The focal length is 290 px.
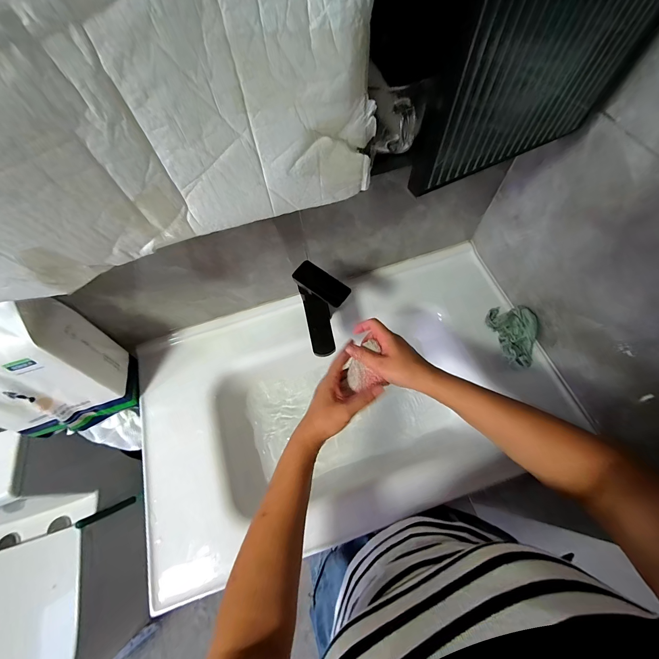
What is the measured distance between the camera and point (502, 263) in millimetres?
620

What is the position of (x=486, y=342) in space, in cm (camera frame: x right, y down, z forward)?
(31.9, 2.6, 59.5)

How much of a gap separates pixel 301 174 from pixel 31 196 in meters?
0.208

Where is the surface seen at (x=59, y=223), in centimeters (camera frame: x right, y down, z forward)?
(-21.5, -8.5, 23.3)

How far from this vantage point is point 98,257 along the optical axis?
11.42 inches

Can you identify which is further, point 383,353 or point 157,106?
point 383,353

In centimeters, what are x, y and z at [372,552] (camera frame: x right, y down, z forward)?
(6.2, 32.5, 42.7)

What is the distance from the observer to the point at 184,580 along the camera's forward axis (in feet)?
1.631

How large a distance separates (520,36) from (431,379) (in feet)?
1.222

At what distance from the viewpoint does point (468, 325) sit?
0.608 meters

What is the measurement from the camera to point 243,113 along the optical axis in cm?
22.7

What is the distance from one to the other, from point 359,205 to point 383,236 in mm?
103

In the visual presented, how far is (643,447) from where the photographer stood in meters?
0.447

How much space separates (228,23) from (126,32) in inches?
2.35

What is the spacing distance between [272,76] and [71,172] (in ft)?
0.524

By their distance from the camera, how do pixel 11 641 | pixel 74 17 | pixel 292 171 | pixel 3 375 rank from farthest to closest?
pixel 11 641
pixel 3 375
pixel 292 171
pixel 74 17

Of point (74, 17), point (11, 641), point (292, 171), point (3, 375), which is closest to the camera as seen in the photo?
point (74, 17)

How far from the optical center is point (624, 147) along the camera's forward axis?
0.359 m

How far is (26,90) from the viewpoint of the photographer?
0.166 metres

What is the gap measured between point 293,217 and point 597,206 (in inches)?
17.29

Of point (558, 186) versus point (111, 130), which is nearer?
point (111, 130)

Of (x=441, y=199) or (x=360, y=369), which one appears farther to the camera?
(x=441, y=199)

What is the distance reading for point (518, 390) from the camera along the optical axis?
0.562m
